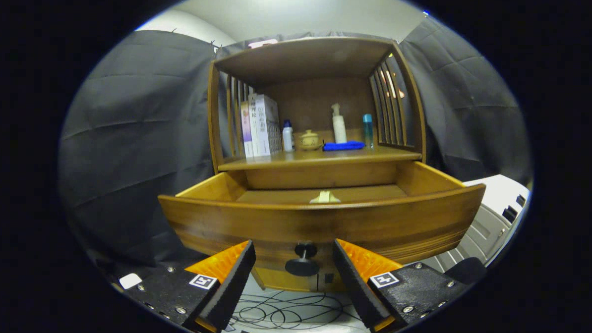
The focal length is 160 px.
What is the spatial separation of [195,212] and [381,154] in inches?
16.26

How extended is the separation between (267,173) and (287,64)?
0.440 m

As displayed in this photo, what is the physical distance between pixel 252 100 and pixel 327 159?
37.5cm

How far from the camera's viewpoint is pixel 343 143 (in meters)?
0.525

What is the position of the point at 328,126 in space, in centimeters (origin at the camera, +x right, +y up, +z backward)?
(13.9, 20.0, -67.0)

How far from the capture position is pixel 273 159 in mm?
442

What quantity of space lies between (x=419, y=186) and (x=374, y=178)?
6.12 inches

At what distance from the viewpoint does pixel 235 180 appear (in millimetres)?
447

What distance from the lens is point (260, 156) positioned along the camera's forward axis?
551 millimetres

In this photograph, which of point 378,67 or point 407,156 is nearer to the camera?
point 407,156

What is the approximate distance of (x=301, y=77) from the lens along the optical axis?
60.2 cm

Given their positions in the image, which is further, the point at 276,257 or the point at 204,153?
the point at 204,153

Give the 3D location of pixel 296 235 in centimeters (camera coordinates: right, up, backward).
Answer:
(0.1, -8.8, -16.6)

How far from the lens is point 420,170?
10.99 inches

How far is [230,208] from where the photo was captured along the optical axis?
0.570ft

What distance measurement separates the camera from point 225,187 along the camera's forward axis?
394 millimetres

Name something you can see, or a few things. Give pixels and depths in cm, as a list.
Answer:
- blue cap (287, 124): 58.7 cm
- worktop (277, 160): 40.4 cm

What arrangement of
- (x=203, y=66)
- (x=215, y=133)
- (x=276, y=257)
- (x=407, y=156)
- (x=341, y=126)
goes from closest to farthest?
(x=276, y=257)
(x=407, y=156)
(x=215, y=133)
(x=341, y=126)
(x=203, y=66)
